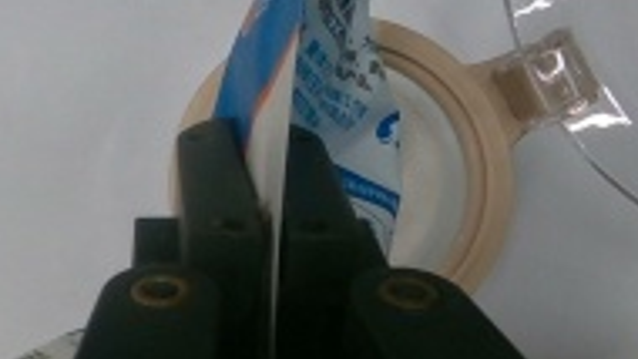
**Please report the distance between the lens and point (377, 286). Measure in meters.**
0.082 metres

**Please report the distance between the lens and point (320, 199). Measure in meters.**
0.098 metres

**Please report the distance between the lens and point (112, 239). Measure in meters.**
0.259 metres

